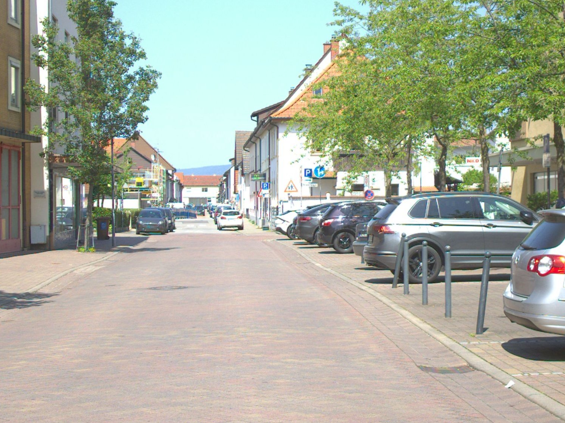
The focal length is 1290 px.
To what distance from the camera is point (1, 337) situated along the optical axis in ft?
50.9

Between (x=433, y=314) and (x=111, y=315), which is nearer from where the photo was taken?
(x=433, y=314)

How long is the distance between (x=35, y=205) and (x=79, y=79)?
4.52 metres

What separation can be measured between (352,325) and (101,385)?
5942mm

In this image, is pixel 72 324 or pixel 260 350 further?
pixel 72 324

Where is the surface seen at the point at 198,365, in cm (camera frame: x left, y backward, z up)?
(80, -1226, -146)

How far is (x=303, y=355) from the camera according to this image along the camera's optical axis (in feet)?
43.6

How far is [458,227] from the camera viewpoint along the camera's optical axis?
76.1 feet

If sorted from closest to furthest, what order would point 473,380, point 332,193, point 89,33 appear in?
1. point 473,380
2. point 89,33
3. point 332,193

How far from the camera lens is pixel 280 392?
1060cm

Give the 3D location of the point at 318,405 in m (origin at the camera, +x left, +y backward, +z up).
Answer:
(-0.28, -9.93, -1.49)

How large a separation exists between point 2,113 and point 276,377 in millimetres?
29209

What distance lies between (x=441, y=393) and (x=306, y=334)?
4769 mm

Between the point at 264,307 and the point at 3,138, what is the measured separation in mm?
21976

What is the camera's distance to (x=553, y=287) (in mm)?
12004

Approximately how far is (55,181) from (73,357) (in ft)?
104

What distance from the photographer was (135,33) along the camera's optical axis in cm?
4285

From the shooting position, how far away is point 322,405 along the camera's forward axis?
9.78 m

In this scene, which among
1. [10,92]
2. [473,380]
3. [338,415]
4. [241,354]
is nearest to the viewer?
[338,415]

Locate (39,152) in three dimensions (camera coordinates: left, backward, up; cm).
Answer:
(829, -4378, 201)

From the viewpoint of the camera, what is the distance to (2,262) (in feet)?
111

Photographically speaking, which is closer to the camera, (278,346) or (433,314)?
(278,346)

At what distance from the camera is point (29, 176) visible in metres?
42.5
